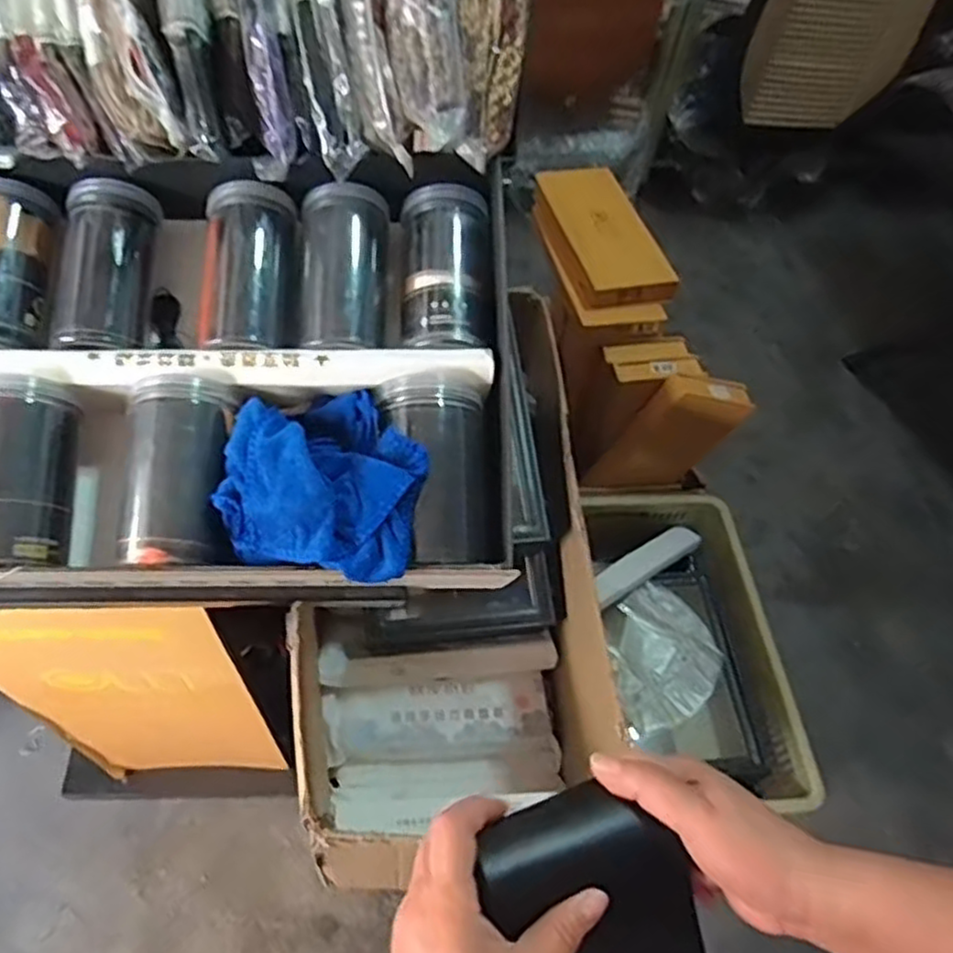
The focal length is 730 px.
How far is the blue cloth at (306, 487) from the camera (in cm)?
44.2
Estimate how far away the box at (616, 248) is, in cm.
123.2
